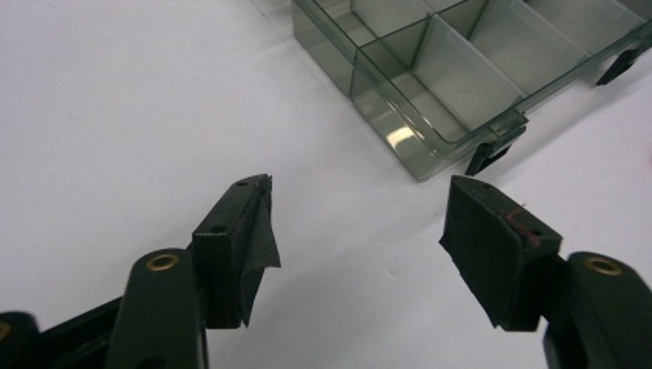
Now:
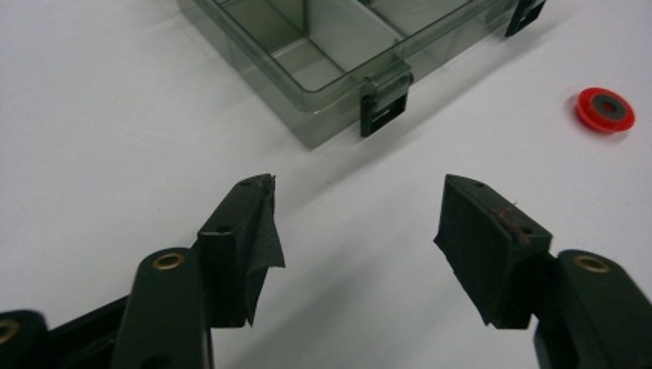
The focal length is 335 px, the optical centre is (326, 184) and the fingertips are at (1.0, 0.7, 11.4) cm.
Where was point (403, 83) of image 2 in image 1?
[518, 134]
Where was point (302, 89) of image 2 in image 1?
[441, 139]
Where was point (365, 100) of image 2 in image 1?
[483, 147]
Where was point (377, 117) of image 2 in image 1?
[486, 160]
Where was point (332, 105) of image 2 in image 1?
[459, 151]
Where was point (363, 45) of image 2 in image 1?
[478, 92]
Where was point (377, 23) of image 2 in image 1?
[501, 78]
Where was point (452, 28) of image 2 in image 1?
[562, 85]
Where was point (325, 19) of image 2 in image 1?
[437, 60]
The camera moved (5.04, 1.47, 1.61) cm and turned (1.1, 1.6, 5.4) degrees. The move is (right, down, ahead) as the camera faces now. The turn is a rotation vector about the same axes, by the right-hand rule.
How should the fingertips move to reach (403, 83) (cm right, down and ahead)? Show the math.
Same point in image 1: (518, 134)
Lens distortion: small
Corrected for the turn = (518, 134) rotated by (-1.1, -1.6, -5.4) degrees = (500, 124)
Disparity in x = 500 - 403 = 97 px
Pixels from centre = 500 - 326 = 174 px
Depth = (focal length * move right - pixels from centre * move ahead) / disparity = (335 * 5.04 - 174 * 1.61) / 97 = (1688.4 - 280.14) / 97 = 1408.26 / 97 = 14.5 cm
Right of the camera = (x - centre x) * depth / focal length = (403 - 326) * 14.5 / 335 = 3.3 cm
Down from the camera = (y - centre y) * depth / focal length = (83 - 184) * 14.5 / 335 = -4.4 cm
Offset = (right, down, depth) - fingertips = (3.3, -4.4, 14.5) - (1.0, 0.7, 11.4) = (2.3, -5.1, 3.1) cm
Would the fingertips close on that exact spot? no
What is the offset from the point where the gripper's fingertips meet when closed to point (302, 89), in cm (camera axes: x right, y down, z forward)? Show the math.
Same point in image 1: (441, 139)
Lens distortion: small
Corrected for the turn = (441, 139) rotated by (-1.1, -1.6, -5.4) degrees = (426, 136)
Disparity in x = 426 - 302 = 124 px
Pixels from centre = 426 - 326 = 100 px
Depth = (focal length * move right - pixels from centre * move ahead) / disparity = (335 * 5.04 - 100 * 1.61) / 124 = (1688.4 - 161) / 124 = 1527.4 / 124 = 12.3 cm
Right of the camera = (x - centre x) * depth / focal length = (302 - 326) * 12.3 / 335 = -0.9 cm
Down from the camera = (y - centre y) * depth / focal length = (89 - 184) * 12.3 / 335 = -3.5 cm
Offset = (right, down, depth) - fingertips = (-0.9, -3.5, 12.3) - (1.0, 0.7, 11.4) = (-1.9, -4.2, 0.9) cm
Would the fingertips close on that exact spot? no
